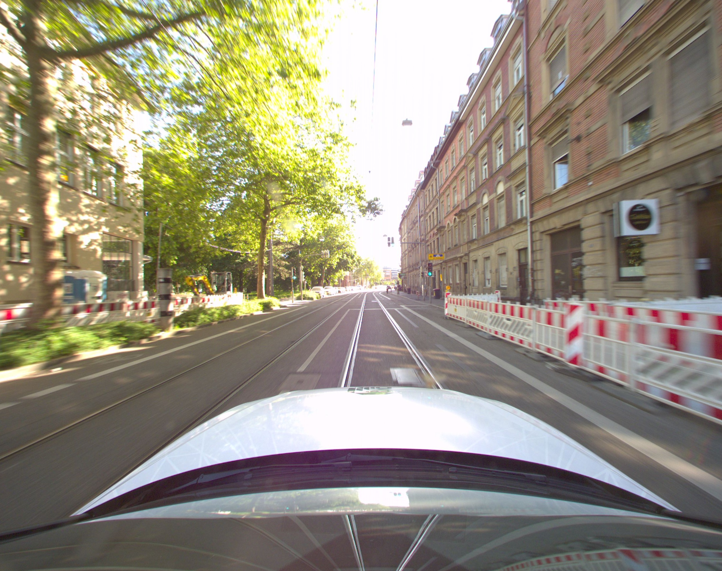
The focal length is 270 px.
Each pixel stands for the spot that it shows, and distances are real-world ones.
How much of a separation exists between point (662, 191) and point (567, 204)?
3081 millimetres

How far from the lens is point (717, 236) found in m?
6.53

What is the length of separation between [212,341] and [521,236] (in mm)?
14025

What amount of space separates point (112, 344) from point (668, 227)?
14.8 metres

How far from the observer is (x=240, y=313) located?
48.2 feet

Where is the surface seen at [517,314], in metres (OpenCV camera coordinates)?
(3.65, 0.73, 6.49)

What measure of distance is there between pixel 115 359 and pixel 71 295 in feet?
28.6

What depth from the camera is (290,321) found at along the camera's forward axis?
12.3m

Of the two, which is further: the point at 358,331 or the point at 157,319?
the point at 157,319

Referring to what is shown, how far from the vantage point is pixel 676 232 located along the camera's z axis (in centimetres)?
677

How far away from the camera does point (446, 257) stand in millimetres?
26561

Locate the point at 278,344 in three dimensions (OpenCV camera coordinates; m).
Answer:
(-2.34, 1.60, 7.23)

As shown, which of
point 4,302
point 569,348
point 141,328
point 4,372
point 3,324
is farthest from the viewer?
point 4,302

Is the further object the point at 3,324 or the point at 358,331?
the point at 358,331

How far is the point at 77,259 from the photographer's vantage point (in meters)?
13.0

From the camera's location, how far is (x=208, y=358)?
6045mm

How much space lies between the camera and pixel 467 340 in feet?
24.2

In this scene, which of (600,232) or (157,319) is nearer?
(600,232)

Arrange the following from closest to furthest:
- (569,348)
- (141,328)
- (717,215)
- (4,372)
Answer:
(569,348) → (4,372) → (717,215) → (141,328)

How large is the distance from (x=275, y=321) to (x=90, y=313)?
603 centimetres

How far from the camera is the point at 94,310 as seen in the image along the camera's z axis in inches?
322

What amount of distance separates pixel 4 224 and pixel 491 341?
17.3 meters

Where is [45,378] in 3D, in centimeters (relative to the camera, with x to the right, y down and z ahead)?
(-589, 172, 497)
